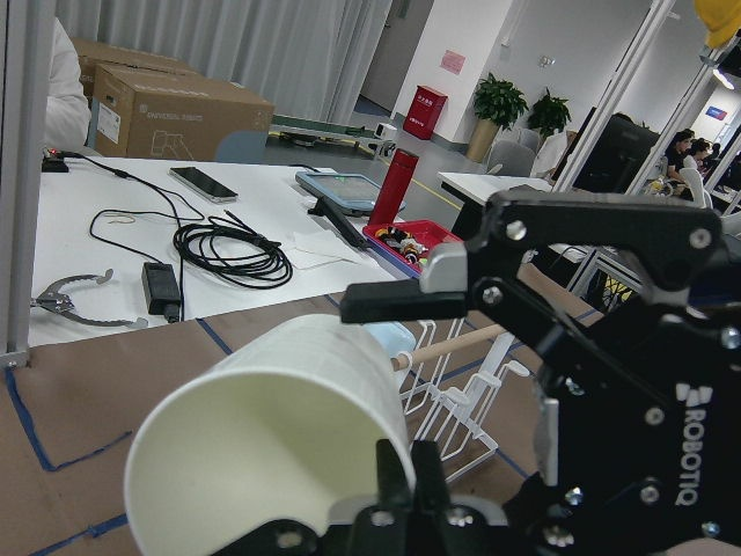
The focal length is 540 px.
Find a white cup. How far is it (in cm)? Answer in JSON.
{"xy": [266, 439], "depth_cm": 20.8}
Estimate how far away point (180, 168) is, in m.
1.308
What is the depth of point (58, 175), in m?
1.082
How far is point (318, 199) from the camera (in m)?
1.388
